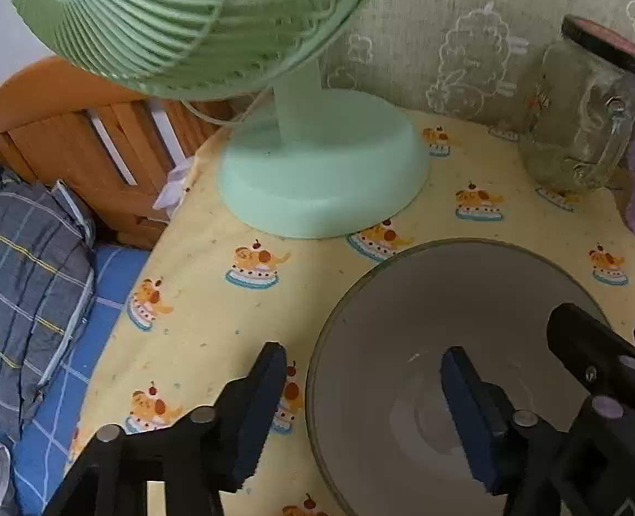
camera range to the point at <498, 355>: 4.9 inches
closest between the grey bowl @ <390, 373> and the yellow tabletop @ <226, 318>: the grey bowl
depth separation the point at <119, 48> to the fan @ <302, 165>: 5.6 inches
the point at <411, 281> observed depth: 5.1 inches
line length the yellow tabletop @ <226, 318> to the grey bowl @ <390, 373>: 4.4 inches
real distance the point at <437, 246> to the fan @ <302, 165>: 5.5 inches
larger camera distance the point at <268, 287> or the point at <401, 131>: the point at <401, 131>
